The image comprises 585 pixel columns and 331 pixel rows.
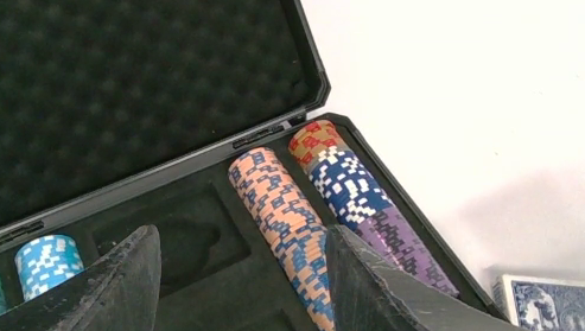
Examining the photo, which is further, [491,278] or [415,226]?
[491,278]

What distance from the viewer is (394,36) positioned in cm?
55.0

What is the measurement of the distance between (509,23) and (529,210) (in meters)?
0.239

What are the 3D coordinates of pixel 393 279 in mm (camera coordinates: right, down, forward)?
(20, 23, 102)

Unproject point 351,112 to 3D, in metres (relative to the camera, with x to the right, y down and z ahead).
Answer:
(0.054, -0.050, 0.484)

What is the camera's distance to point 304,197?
0.353m

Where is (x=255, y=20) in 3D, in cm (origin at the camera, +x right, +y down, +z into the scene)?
(-3.0, -11.6, 41.0)

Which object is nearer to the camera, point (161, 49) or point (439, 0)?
point (161, 49)

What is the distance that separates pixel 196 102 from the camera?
39.3 centimetres

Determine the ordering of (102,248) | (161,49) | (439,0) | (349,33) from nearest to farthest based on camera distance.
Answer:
1. (102,248)
2. (161,49)
3. (349,33)
4. (439,0)

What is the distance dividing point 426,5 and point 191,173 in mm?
357

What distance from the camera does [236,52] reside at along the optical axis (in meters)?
0.405

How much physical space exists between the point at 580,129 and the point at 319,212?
287 mm

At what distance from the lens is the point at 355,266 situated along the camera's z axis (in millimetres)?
110

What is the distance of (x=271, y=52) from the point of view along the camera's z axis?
1.361ft

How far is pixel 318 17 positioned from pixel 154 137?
0.263 metres

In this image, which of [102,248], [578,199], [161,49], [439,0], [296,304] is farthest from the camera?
[439,0]

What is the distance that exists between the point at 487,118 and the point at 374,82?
109mm

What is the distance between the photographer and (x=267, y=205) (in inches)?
13.49

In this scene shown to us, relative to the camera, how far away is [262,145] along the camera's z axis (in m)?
0.390

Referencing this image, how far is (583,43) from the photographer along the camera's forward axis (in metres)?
0.562

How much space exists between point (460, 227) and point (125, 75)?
0.289 metres
